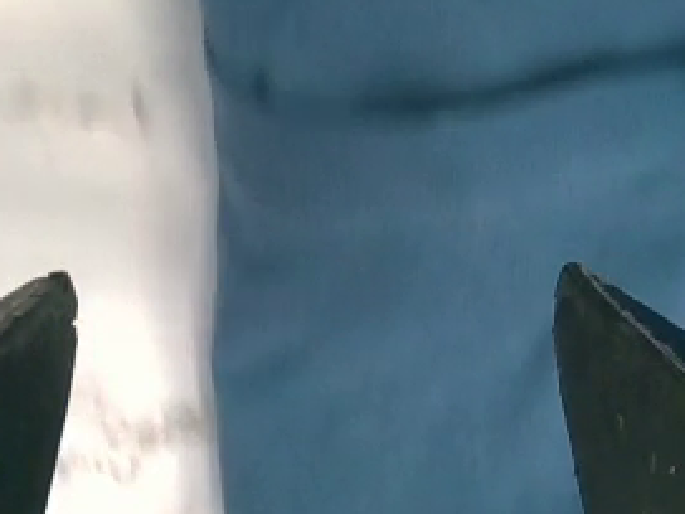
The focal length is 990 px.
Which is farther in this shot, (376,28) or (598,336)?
(376,28)

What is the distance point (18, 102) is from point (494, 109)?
0.093 m

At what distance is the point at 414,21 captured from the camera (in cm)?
16.2

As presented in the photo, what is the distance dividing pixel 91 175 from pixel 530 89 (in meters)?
0.088

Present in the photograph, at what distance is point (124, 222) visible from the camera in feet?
0.657

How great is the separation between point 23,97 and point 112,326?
0.165ft

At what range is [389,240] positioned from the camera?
0.188m

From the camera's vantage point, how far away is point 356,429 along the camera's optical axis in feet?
0.663

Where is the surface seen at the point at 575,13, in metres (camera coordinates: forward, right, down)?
(0.164, 0.039, -0.041)

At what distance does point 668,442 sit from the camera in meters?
0.105

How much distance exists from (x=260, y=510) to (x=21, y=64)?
0.102 metres

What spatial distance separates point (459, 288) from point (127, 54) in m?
0.080

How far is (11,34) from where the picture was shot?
0.189 m

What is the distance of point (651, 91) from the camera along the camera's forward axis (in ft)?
0.588

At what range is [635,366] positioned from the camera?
0.115 meters

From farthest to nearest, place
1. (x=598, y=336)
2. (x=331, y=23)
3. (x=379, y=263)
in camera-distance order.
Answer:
(x=379, y=263) > (x=331, y=23) > (x=598, y=336)

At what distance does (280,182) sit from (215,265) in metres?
0.033

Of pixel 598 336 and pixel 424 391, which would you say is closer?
pixel 598 336

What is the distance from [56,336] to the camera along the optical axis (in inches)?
5.48

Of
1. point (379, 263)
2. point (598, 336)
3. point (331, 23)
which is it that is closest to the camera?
point (598, 336)

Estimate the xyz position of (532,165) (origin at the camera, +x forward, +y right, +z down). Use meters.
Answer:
(0.185, 0.036, -0.017)

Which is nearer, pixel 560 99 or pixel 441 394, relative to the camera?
pixel 560 99

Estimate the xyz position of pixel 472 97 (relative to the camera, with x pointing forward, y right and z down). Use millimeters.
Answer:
(173, 23, -28)
